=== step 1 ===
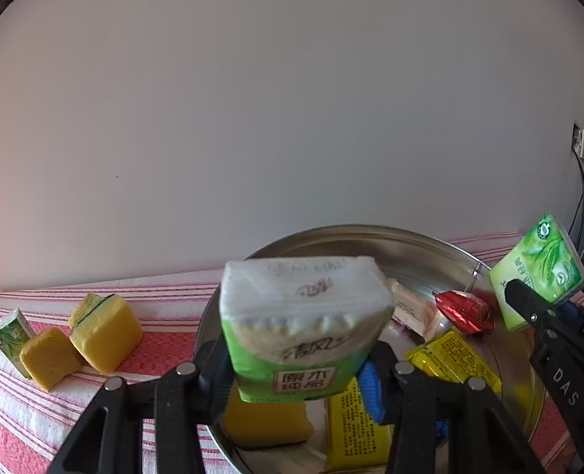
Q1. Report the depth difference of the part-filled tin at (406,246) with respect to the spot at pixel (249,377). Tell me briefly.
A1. Roughly 18.8 centimetres farther from the camera.

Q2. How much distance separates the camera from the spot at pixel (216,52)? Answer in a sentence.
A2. The spot at pixel (216,52) sits about 20.1 centimetres away.

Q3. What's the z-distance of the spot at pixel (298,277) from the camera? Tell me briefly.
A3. About 7.3 centimetres.

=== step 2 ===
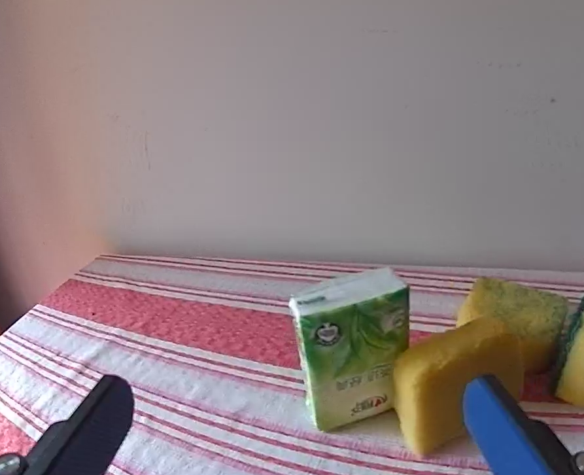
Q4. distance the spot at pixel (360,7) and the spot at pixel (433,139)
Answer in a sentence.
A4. It comes to 11.7 centimetres.

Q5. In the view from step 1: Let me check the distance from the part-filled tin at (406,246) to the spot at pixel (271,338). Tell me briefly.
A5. 24.4 centimetres

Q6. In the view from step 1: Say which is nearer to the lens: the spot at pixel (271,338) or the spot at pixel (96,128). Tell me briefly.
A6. the spot at pixel (271,338)

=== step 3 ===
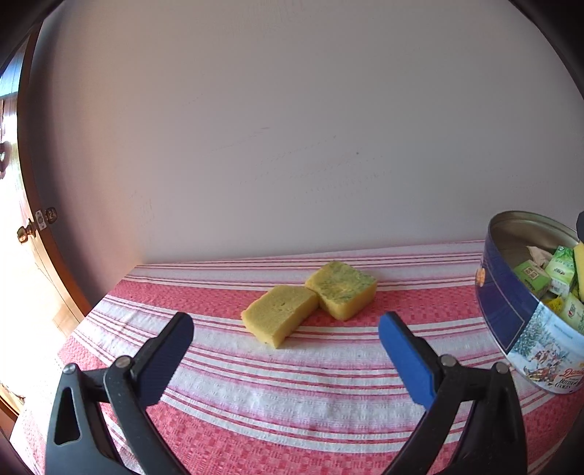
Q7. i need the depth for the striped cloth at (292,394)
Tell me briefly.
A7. 16.4 centimetres, roughly.

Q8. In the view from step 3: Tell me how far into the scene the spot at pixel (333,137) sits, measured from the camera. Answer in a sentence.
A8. It's about 25.2 centimetres away.

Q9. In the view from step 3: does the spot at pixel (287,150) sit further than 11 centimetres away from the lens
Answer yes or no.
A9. yes

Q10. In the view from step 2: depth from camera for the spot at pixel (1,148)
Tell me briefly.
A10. Roughly 48.6 centimetres from the viewpoint.

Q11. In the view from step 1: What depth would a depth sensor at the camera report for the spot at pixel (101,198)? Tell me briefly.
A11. 25.4 centimetres, roughly.

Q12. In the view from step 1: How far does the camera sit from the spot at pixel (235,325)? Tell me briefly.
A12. Somewhere near 6.3 centimetres.

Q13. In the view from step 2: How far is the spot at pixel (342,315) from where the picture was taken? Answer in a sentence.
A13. It's roughly 17.7 centimetres from the lens.

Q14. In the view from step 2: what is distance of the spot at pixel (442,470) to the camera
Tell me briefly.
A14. Looks like 16.5 centimetres.

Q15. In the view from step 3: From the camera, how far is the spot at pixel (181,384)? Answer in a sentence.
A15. The spot at pixel (181,384) sits about 18.1 centimetres away.

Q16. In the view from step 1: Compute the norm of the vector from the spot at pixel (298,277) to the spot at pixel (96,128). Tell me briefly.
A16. ~30.3 centimetres

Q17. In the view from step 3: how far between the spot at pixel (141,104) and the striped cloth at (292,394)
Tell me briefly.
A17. Just about 46.5 centimetres.

